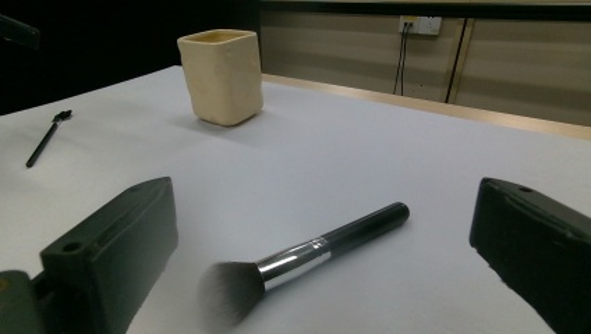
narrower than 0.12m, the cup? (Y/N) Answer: Y
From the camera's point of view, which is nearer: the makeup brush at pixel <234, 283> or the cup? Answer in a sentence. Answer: The makeup brush is the nearer one.
